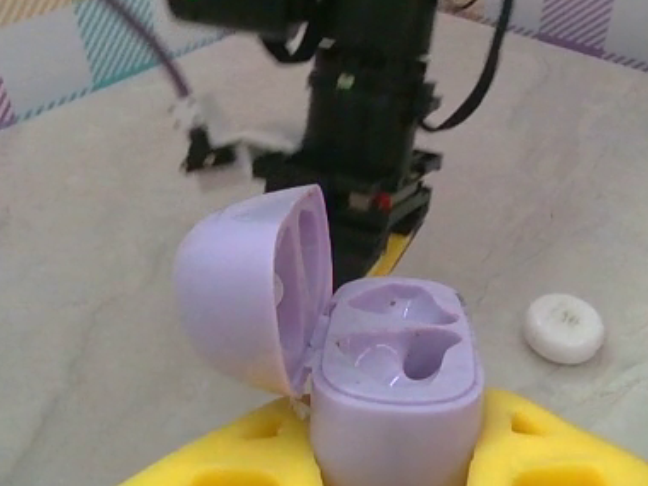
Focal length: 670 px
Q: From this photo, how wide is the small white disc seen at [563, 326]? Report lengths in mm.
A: 46 mm
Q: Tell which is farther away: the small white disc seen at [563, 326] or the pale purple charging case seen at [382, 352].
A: the small white disc
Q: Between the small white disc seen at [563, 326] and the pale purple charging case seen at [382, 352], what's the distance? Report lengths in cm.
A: 34.4 cm
